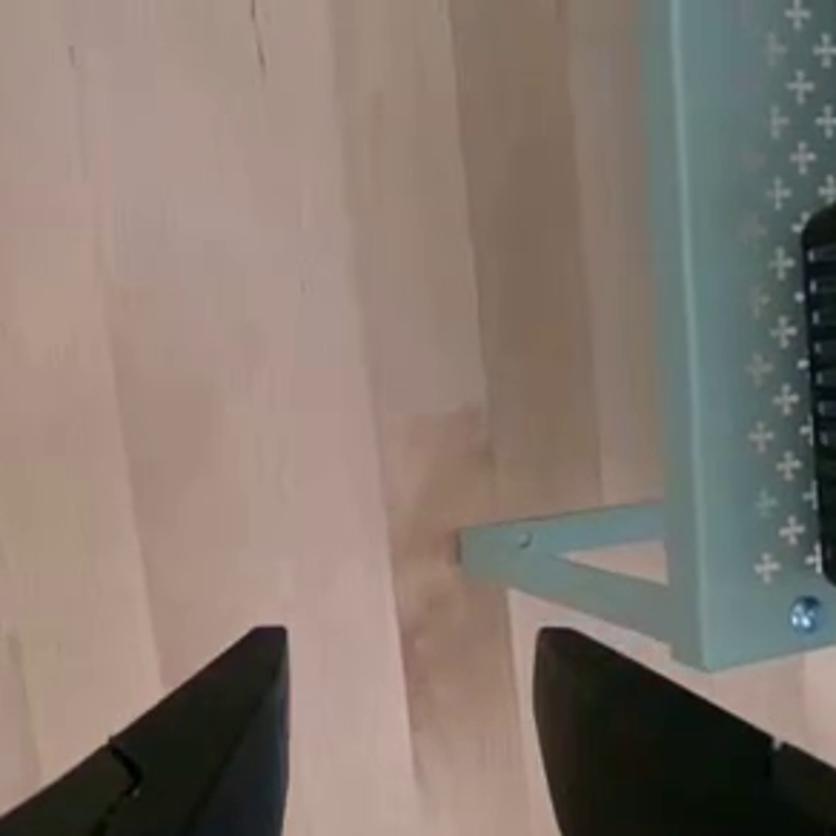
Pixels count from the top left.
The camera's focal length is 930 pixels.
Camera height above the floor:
33.8 centimeters
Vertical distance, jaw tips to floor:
23.8 centimeters
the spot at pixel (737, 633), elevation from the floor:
15.4 centimeters
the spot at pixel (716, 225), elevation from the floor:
15.4 centimeters
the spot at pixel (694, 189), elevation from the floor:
15.4 centimeters
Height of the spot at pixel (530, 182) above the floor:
0.0 centimeters
